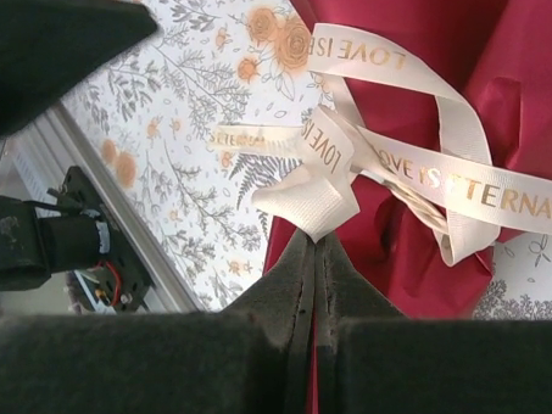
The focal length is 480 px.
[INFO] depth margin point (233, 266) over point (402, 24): 21.0 cm
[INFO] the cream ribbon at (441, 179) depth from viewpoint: 21.8 cm
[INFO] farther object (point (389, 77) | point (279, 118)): point (279, 118)
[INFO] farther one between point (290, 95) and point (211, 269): point (211, 269)
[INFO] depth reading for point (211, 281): 45.9 cm
